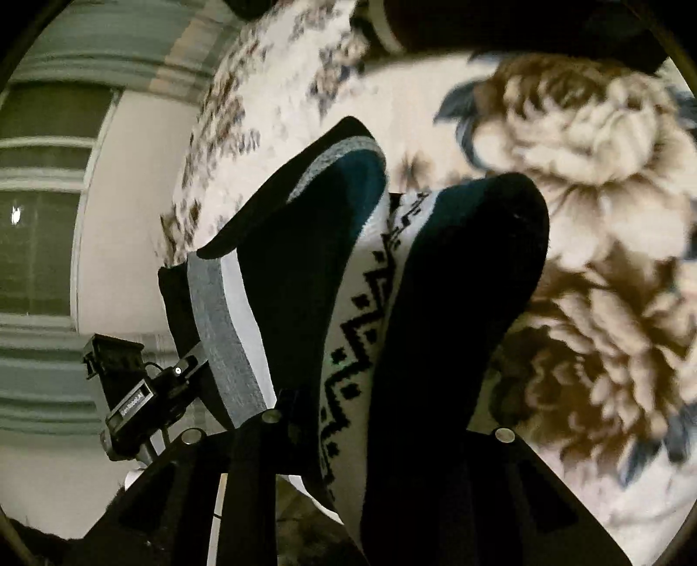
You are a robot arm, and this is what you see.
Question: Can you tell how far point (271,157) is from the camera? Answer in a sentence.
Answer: From where the picture was taken, point (271,157) is about 38.6 centimeters away.

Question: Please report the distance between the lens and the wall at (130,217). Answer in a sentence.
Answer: In this image, the depth of the wall at (130,217) is roughly 97.5 centimeters.

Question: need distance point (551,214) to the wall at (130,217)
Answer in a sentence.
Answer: Taking depth into account, point (551,214) and the wall at (130,217) are 151.4 centimeters apart.

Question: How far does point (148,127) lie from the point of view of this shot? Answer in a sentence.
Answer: Relative to the camera, point (148,127) sits at a depth of 90.2 centimeters.

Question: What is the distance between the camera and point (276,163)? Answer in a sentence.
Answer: Point (276,163) lies at roughly 36.9 centimeters from the camera.

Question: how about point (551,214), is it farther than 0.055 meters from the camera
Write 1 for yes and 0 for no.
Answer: 1

